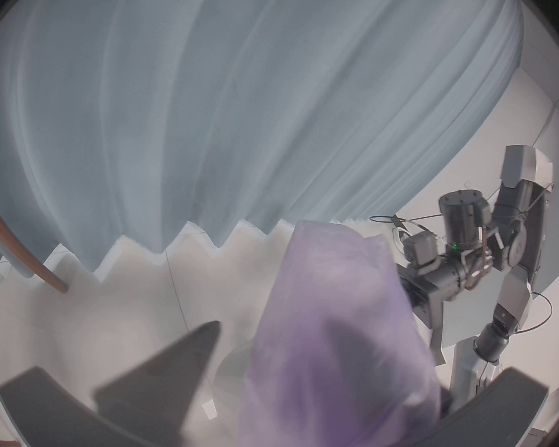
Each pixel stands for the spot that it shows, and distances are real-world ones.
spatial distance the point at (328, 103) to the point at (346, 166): 26.0 centimeters
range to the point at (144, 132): 19.1 centimeters
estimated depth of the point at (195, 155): 33.5 centimeters
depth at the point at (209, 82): 21.7 centimeters
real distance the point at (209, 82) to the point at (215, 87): 3.0 centimeters
